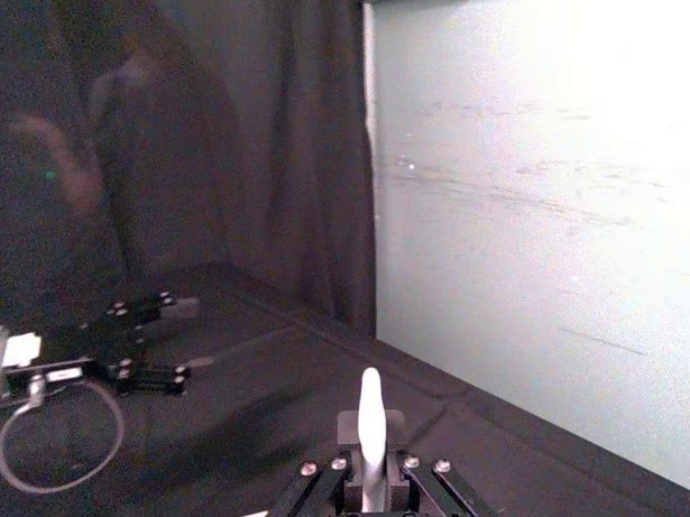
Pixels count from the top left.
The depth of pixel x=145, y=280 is 82.9 centimetres.
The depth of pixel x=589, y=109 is 61.6 centimetres.
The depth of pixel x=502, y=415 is 44.1 centimetres.
